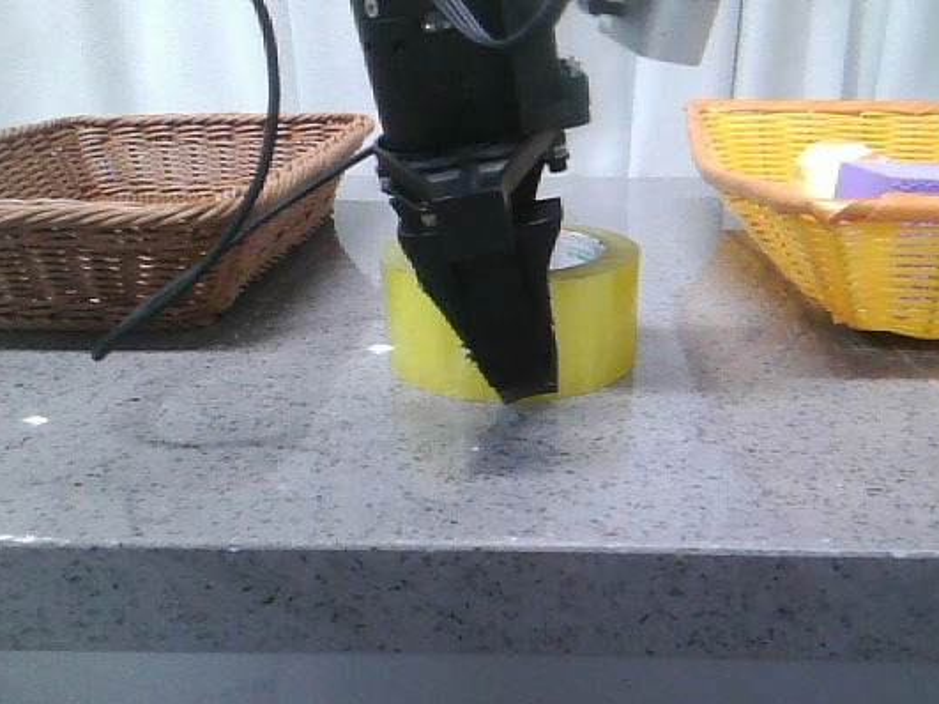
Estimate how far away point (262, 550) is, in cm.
25.2
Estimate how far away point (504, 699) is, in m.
0.295
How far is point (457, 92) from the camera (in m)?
0.272
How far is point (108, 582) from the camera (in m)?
0.256
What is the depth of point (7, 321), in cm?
40.9
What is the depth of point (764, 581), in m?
0.252
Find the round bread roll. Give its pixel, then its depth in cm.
(816, 165), 58.5 cm
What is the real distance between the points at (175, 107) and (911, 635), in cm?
81.4
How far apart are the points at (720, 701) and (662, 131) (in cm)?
63.9
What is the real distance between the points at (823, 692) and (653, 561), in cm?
9.2
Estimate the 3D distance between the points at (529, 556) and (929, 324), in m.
0.215
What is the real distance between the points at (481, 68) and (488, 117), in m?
0.015
